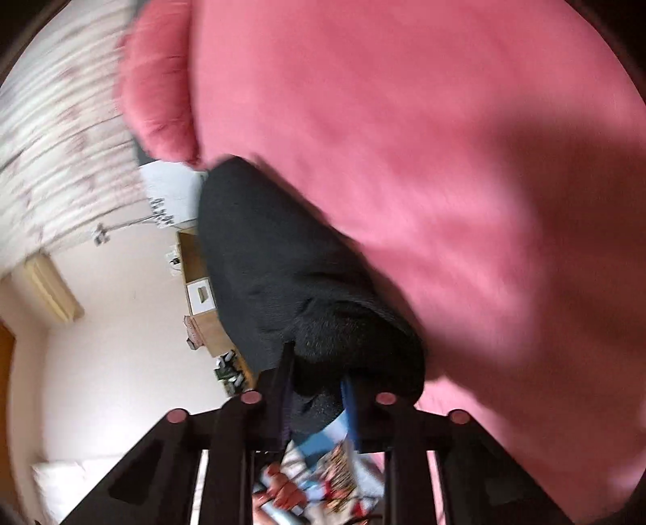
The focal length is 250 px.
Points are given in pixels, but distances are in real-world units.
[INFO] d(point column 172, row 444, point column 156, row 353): 2111 mm.
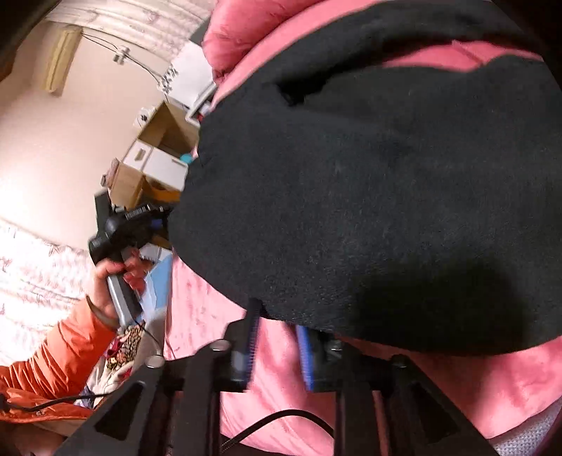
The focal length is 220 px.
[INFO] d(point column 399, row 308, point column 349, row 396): 46 mm.
